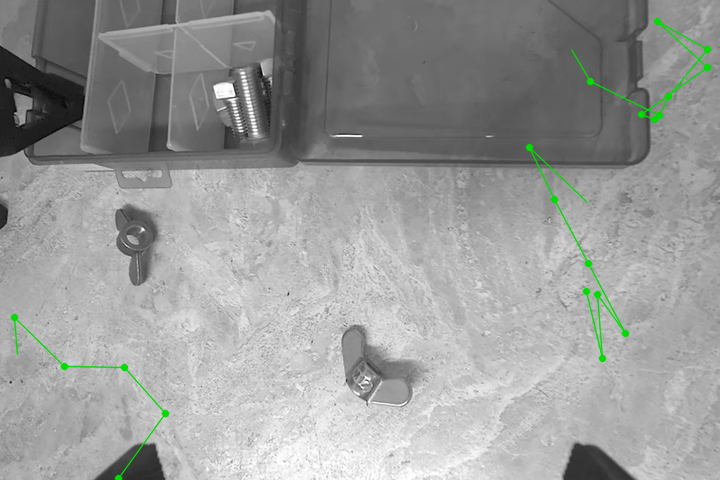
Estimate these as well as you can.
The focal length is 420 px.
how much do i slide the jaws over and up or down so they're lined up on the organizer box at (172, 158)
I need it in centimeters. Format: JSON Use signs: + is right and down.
{"right_cm": -11.7, "down_cm": -0.6}
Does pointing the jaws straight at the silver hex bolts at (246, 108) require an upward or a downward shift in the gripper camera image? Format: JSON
{"answer": "up"}
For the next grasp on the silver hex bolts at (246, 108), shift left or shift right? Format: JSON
{"answer": "left"}
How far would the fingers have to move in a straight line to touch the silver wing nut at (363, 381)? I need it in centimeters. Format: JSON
{"answer_cm": 15.7}
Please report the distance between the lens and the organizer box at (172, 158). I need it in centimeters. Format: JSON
{"answer_cm": 26.4}
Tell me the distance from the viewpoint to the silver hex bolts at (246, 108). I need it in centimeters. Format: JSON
{"answer_cm": 28.9}
